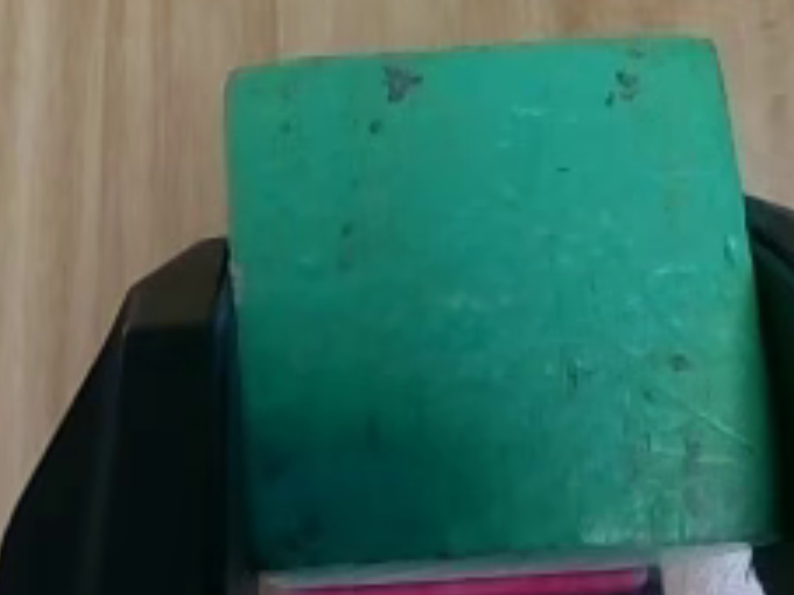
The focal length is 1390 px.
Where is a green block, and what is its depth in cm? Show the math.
Pixel: (498, 306)
Opposite edges: (481, 45), (514, 562)
Size in pixels = √((514 − 481)² + (562 − 45)²) = 518 px
Actual size ≈ 4.0 cm
Distance from the camera = focal length × actual size / size in pixels = 1390 × 4.0 / 518 = 10.7 cm
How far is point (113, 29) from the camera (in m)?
0.22
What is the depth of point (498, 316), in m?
0.10
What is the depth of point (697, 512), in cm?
9.9
